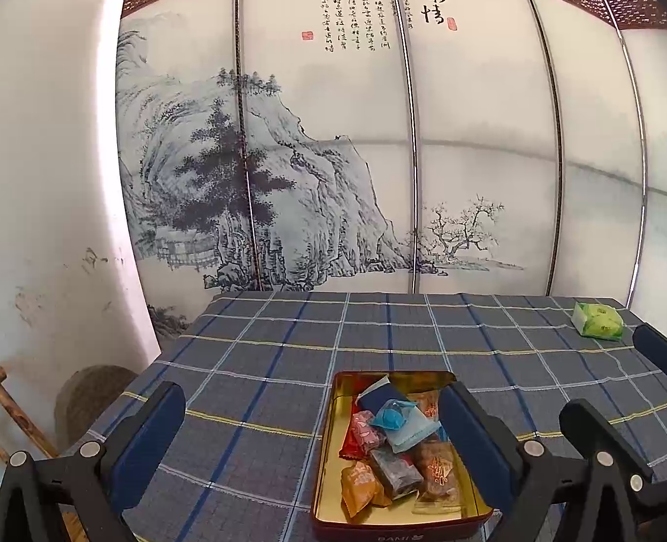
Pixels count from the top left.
How much distance separates the camera from point <345, 528>? Give it in mm.
=> 188 mm
What is the distance between the camera and point <503, 199>? Give it in mm.
=> 804 mm
Kindly provide the distance between point <521, 227> and point <531, 293>. Give it in mm.
=> 229 mm
Checking: how far is point <531, 293> from my camera right now? Give it in mm.
=> 864 mm
Is point <227, 80> more than 500 mm from where the picture was taken?
=> yes
How far back from the lens is point <407, 430>? Give it in mm.
=> 297 mm
